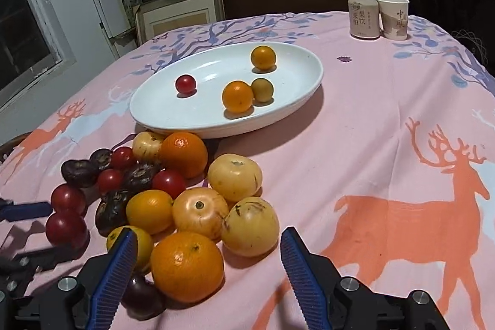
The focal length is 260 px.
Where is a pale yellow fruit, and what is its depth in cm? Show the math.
Location: (250, 232)
Endpoints: (250, 197), (250, 256)
Span in the image = 256 - 197 = 59 px
Real span ≈ 3.9 cm
Distance = focal length × real span / span in the image = 260 × 3.9 / 59 = 17.2 cm
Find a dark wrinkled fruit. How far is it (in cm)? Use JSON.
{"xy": [79, 172], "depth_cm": 24.3}
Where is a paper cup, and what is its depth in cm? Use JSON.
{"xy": [392, 8], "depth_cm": 34.7}
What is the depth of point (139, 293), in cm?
15.1
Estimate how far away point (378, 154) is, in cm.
19.2
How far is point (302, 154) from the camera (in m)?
0.237
